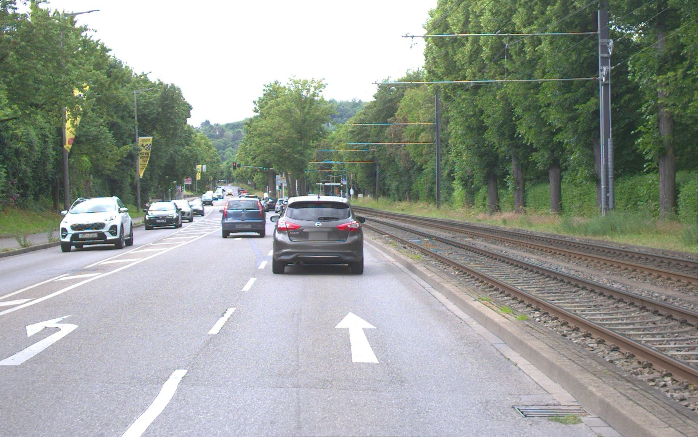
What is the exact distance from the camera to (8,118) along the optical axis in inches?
2194

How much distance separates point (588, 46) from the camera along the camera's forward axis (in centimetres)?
4900

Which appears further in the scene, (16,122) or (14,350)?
(16,122)

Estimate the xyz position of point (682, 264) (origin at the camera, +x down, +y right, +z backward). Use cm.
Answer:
(114, 770, -2856)

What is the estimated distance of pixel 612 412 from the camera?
27.9 ft

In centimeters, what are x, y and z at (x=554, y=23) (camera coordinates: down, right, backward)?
(-771, 847, -5075)

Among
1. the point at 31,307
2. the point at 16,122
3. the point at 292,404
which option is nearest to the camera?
the point at 292,404

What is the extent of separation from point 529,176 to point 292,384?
189ft

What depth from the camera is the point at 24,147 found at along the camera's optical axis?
56558 millimetres

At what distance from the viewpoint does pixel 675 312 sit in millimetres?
16804

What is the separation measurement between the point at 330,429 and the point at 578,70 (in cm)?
4390

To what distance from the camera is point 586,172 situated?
57.0 meters

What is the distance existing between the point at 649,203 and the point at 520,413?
36812 millimetres

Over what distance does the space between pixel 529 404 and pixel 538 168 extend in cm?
5808

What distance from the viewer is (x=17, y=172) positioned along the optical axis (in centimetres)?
5604

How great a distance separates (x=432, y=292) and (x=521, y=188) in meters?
47.8

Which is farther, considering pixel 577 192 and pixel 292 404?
pixel 577 192

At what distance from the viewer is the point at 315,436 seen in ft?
26.0

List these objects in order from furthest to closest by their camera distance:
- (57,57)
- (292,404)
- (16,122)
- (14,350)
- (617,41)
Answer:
(16,122) → (57,57) → (617,41) → (14,350) → (292,404)

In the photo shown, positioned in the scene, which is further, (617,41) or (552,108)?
(552,108)

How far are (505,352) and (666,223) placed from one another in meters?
28.9

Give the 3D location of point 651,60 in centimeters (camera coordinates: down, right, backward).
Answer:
(-594, 1191, -4872)

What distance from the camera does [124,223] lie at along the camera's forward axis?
3834 centimetres
